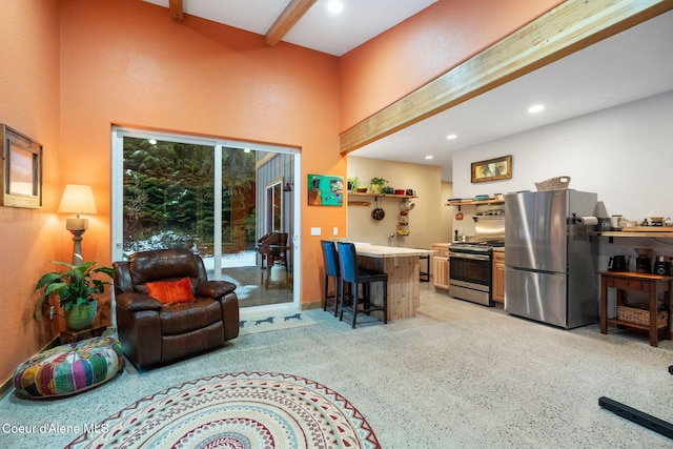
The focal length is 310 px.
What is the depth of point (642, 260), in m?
3.420
